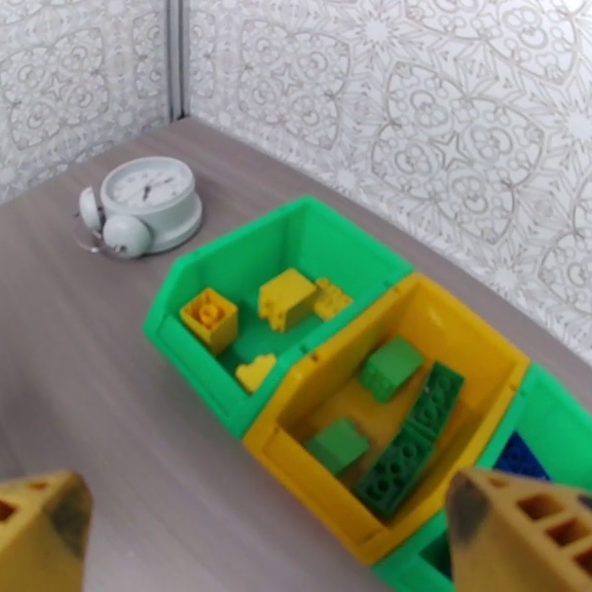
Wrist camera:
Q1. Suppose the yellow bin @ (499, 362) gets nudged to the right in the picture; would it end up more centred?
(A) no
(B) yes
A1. A

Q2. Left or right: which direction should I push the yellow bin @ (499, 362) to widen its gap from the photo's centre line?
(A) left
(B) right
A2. B

